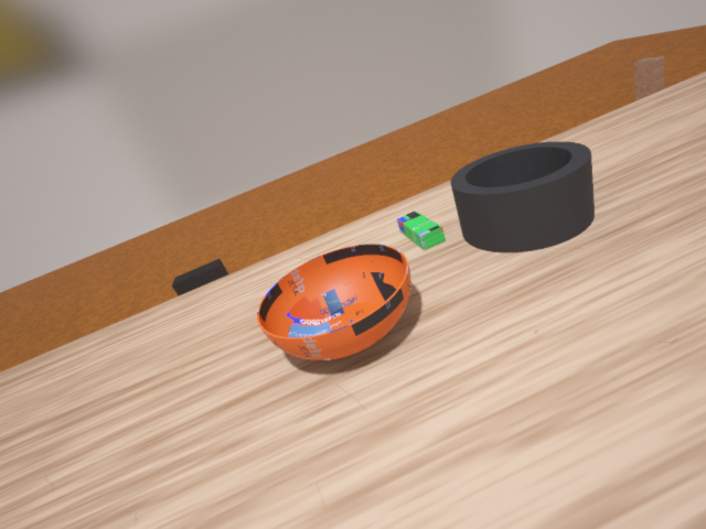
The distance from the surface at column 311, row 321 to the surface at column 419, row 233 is 12.0 cm.
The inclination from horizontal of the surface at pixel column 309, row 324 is 34°.
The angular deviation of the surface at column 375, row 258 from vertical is 14°.
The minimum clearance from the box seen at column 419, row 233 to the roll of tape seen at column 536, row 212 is 1.5 cm.
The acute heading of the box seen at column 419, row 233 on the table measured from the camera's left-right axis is 74°.
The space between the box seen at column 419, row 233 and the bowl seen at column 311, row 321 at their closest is 5.6 cm.
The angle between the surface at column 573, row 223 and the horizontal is 90°.
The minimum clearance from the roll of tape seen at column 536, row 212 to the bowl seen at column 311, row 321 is 7.0 cm.
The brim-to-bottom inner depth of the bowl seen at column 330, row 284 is 3.6 cm.
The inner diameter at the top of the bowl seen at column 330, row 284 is 10.1 cm.
